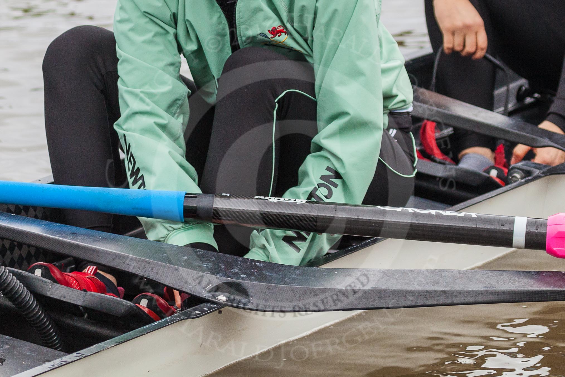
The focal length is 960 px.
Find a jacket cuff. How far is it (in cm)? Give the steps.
Location: (192, 235)
Edges: (165, 238), (213, 233)
Span in pixels = √((213 − 165)² + (238 − 233)²) = 48 px
Real span ≈ 7.7 cm
Distance = focal length × real span / span in pixels = 960 × 7.7 / 48 = 154.0 cm
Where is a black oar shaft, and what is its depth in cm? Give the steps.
Location: (371, 220)
Edges: (185, 205), (543, 234)
Span in pixels = √((543 − 185)² + (234 − 205)²) = 359 px
Real span ≈ 55.6 cm
Distance = focal length × real span / span in pixels = 960 × 55.6 / 359 = 148.7 cm
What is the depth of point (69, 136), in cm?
165.1
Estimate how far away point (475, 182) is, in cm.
205.5
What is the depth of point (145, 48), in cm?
161.4
